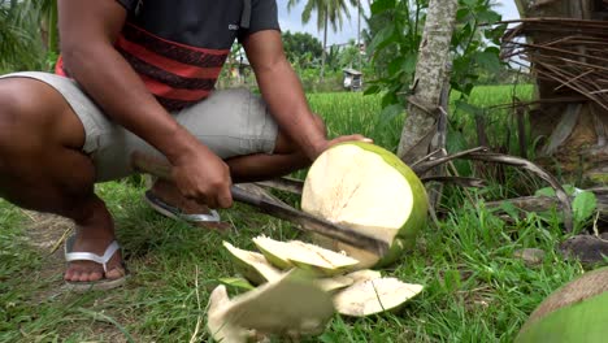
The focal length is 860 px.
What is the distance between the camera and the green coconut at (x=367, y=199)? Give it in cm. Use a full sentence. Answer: Measured from the camera, the green coconut at (x=367, y=199) is 138.8cm away.
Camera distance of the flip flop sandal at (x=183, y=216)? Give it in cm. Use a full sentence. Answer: Measured from the camera, the flip flop sandal at (x=183, y=216) is 173.2cm away.
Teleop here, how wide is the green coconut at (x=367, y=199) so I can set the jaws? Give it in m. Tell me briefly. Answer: The estimated width of the green coconut at (x=367, y=199) is 0.184m.
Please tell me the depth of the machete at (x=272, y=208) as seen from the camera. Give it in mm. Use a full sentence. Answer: The z-distance from the camera to the machete at (x=272, y=208) is 1334mm.
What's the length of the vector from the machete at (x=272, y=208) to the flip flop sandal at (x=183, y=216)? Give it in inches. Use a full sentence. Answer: Measured point to point, the machete at (x=272, y=208) and the flip flop sandal at (x=183, y=216) are 17.4in apart.
